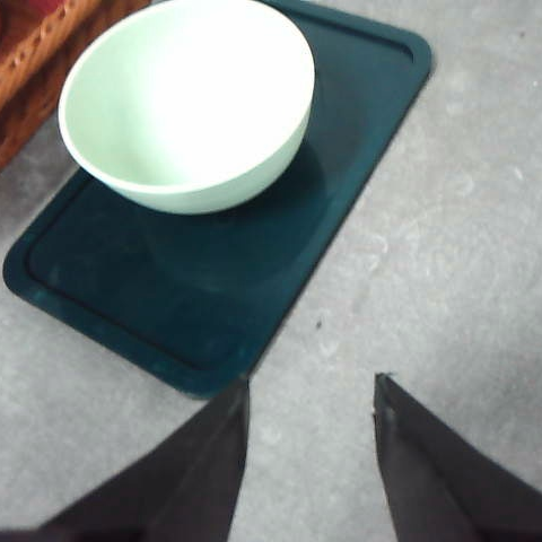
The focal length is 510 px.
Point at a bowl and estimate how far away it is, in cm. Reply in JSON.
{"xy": [183, 112], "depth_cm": 31.9}
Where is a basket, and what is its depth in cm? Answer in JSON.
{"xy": [15, 81], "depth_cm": 28.5}
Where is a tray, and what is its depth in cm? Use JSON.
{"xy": [189, 296], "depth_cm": 27.8}
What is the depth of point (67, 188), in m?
0.32
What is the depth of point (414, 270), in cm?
27.6
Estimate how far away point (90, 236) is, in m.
0.30
